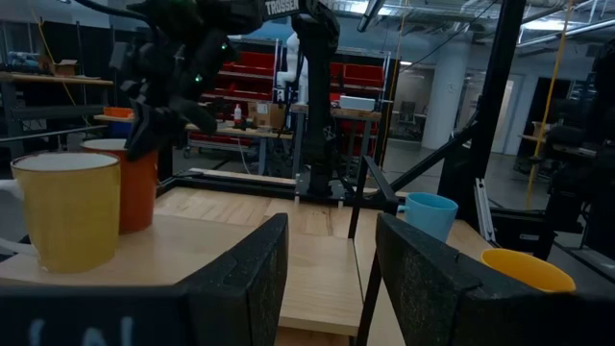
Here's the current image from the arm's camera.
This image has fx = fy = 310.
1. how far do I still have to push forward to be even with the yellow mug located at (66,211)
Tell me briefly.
About 0.182 m along the axis.
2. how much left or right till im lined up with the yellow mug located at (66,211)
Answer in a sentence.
It comes to 0.256 m to the left.
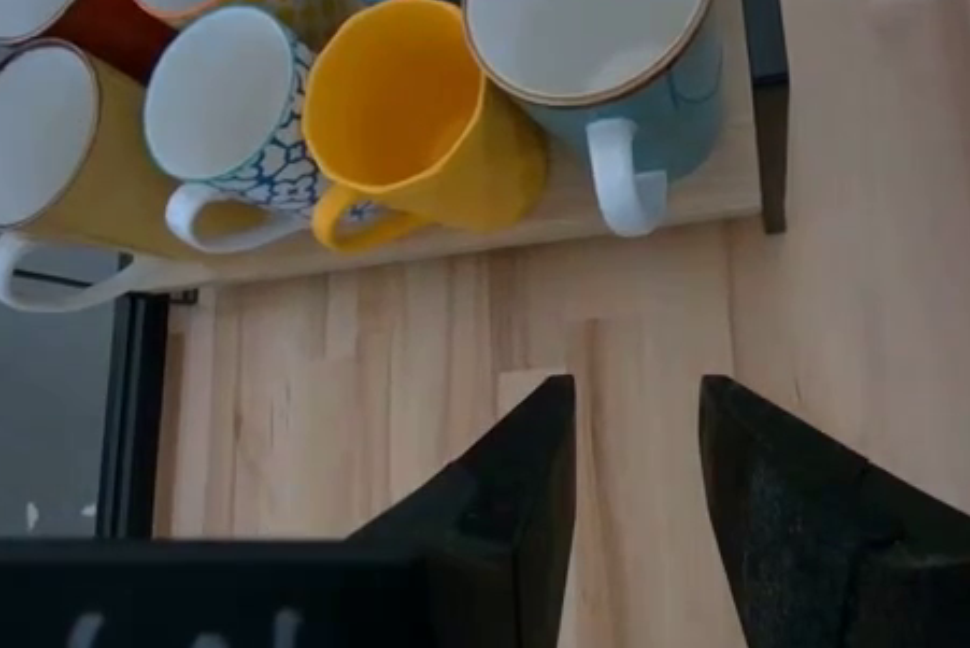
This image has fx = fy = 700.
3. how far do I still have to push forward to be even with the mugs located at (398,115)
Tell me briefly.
About 0.245 m along the axis.
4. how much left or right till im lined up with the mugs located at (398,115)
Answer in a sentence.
It comes to 0.101 m to the left.
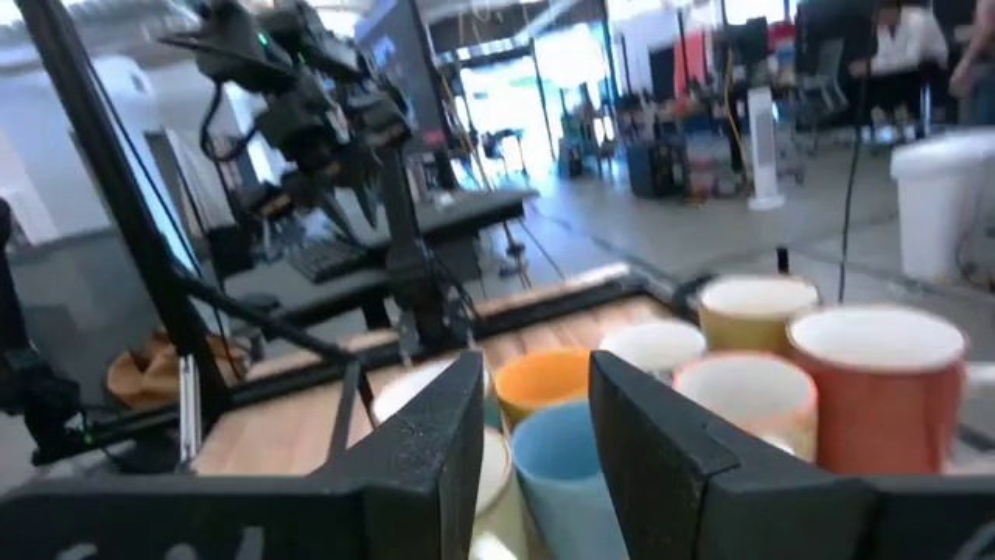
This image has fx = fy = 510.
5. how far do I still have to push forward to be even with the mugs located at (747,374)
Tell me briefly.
About 0.202 m along the axis.
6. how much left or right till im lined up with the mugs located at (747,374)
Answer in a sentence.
It comes to 0.162 m to the right.
